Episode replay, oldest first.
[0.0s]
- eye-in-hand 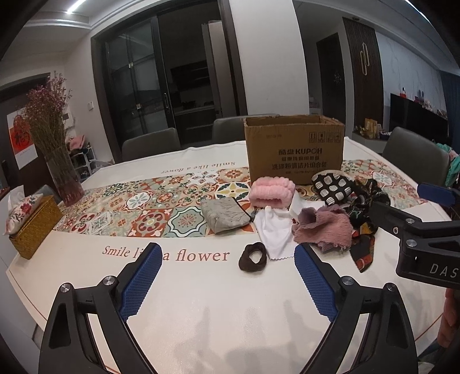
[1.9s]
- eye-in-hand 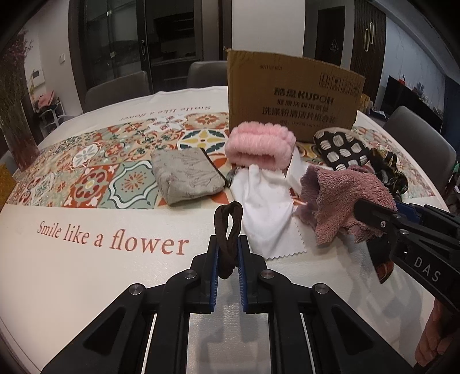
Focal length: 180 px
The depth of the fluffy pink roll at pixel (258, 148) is 208 mm.
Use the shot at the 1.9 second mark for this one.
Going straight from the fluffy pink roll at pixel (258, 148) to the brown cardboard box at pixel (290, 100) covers 109 mm.
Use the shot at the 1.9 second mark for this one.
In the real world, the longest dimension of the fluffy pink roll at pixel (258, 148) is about 86 mm.
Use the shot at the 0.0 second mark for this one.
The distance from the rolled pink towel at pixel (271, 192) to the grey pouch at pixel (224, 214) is 99 mm.
